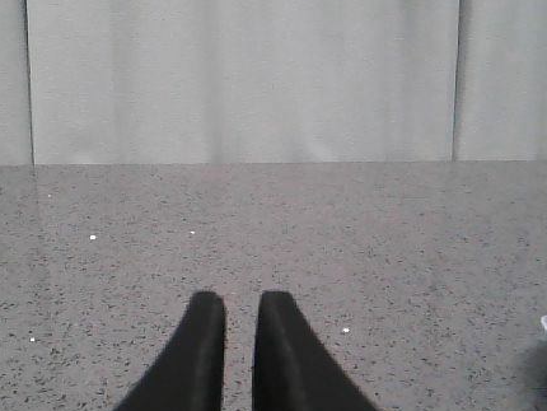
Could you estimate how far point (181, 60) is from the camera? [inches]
about 23.4 inches
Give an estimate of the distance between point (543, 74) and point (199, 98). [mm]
about 358 millimeters
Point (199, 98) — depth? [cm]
about 61.3 centimeters
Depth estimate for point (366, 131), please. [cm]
about 64.4 centimeters
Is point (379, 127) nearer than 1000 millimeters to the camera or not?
yep
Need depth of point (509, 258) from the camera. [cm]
about 44.2 centimeters
